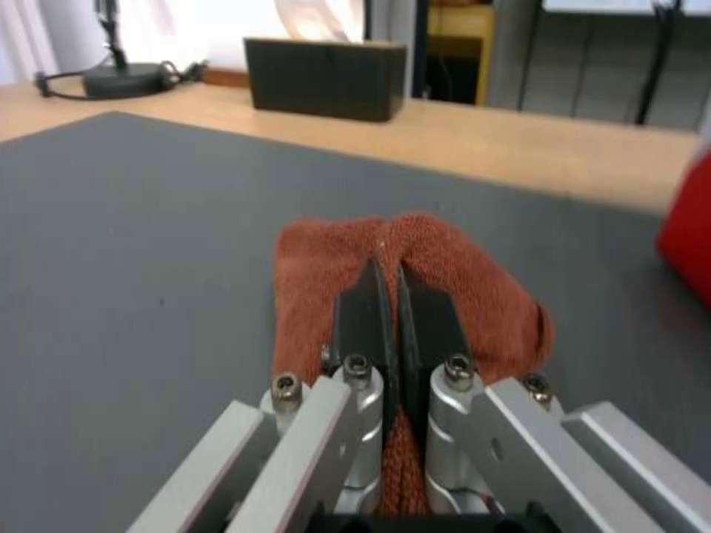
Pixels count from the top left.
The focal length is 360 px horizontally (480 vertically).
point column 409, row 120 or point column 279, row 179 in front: point column 279, row 179
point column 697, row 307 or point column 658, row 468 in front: point column 658, row 468
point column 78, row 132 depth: 0.491 m
